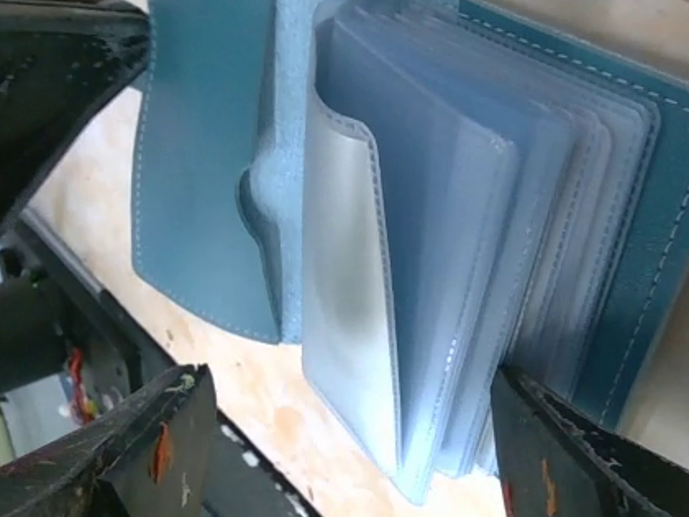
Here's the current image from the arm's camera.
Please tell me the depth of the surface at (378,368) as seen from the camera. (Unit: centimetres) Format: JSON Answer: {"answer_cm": 14.8}
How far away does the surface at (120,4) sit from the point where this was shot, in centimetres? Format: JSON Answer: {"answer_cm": 19.3}
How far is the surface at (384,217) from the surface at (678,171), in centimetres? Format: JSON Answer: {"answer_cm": 5.1}
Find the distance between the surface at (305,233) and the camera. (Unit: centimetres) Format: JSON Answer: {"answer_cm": 16.1}
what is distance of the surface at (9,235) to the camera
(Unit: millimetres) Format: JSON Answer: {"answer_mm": 462}
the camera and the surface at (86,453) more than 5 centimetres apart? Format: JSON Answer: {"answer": true}
